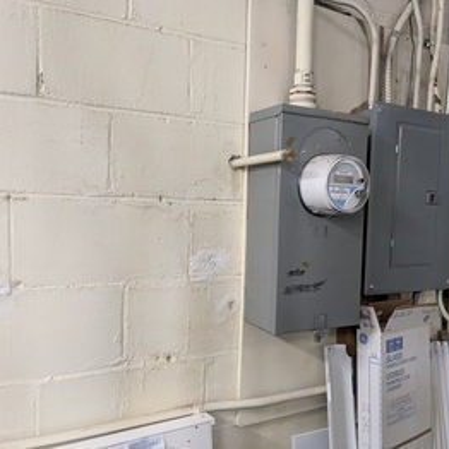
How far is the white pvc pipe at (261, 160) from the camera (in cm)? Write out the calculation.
Edge pixels: (228, 163), (293, 155)
Real span ≈ 15.6 cm
Span in pixels = sqrt((293 - 228)^2 + (163 - 155)^2) = 65 px
Focal length ≈ 470 px
Distance from the camera = focal length * real span / span in pixels = 470 * 15.6 / 65 = 112.8 cm
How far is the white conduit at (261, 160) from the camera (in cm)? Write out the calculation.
Edge pixels: (228, 163), (293, 155)
Real span ≈ 15.6 cm
Span in pixels = sqrt((293 - 228)^2 + (163 - 155)^2) = 65 px
Distance from the camera = focal length * real span / span in pixels = 470 * 15.6 / 65 = 112.8 cm
